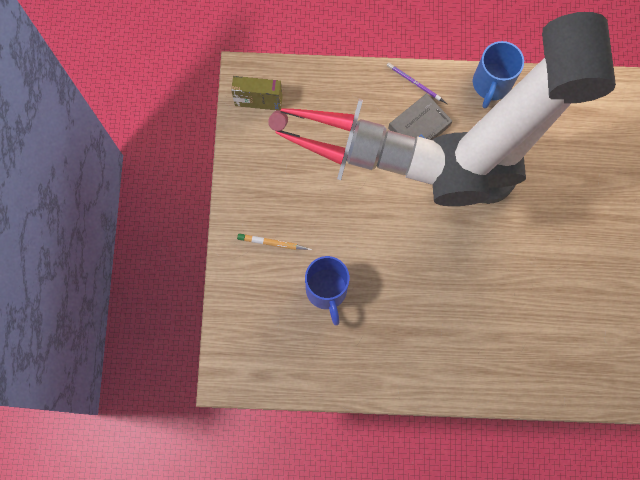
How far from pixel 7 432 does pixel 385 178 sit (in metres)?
1.174

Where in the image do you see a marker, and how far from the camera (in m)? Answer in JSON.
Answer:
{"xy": [271, 242], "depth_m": 1.452}

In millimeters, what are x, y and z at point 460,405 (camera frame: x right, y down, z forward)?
(235, 277, 1401)

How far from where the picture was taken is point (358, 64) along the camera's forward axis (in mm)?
1541

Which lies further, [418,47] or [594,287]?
[418,47]

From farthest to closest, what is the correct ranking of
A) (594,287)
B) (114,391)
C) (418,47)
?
(418,47) → (114,391) → (594,287)

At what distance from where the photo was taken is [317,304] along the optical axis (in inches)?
55.36

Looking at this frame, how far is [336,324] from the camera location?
1.367 meters

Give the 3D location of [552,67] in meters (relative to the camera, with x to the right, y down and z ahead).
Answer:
(0.282, -0.209, 1.015)

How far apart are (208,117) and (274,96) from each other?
2.595 ft

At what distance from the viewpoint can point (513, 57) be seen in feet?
4.868

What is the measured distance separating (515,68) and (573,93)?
487mm

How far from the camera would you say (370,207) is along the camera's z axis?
1.479m

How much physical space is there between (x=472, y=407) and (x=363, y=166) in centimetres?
48.2

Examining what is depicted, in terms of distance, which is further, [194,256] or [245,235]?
[194,256]

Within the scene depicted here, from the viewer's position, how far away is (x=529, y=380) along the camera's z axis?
1.411m

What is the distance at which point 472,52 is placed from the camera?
7.418ft

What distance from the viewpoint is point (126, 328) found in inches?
82.10
